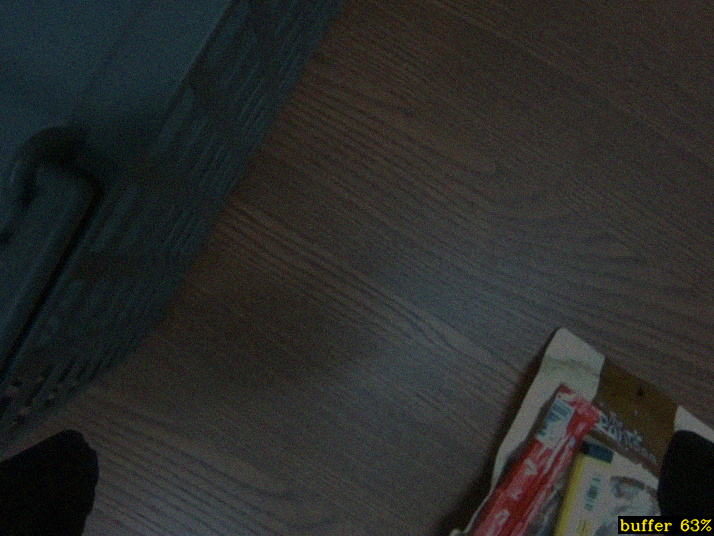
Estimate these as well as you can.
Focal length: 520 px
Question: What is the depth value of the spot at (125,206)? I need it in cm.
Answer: 16.7

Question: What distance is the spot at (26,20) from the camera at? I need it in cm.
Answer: 35.9

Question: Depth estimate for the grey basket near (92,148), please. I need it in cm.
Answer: 12.5

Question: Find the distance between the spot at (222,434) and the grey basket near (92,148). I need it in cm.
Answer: 29.3

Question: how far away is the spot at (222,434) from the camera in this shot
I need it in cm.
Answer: 37.5

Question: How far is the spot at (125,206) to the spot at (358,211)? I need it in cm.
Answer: 23.2

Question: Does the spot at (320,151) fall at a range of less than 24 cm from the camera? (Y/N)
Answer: N

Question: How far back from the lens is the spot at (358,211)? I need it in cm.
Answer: 38.5

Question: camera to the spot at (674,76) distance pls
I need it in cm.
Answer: 40.2

